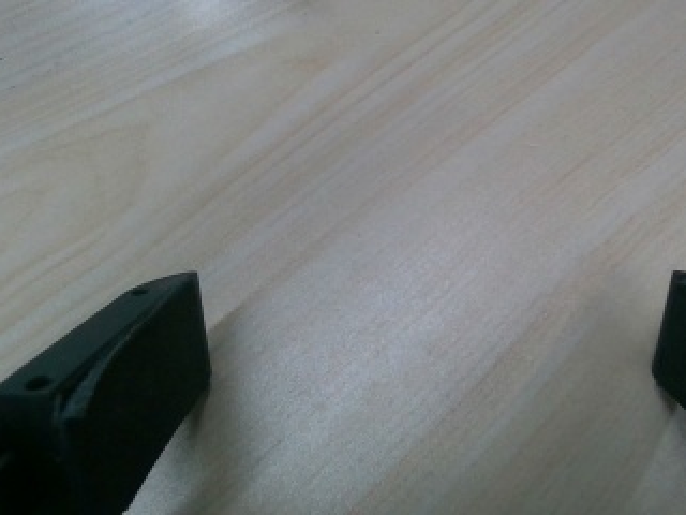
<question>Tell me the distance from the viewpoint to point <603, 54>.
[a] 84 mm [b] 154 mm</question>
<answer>[b] 154 mm</answer>
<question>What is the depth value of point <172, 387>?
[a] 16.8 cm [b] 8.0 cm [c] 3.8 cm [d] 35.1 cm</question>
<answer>[b] 8.0 cm</answer>
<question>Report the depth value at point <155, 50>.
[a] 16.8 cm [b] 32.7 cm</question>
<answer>[a] 16.8 cm</answer>
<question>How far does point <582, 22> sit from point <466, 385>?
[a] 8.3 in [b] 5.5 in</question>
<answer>[b] 5.5 in</answer>
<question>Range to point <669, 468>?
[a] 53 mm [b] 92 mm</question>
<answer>[b] 92 mm</answer>
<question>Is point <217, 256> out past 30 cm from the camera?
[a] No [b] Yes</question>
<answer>[a] No</answer>
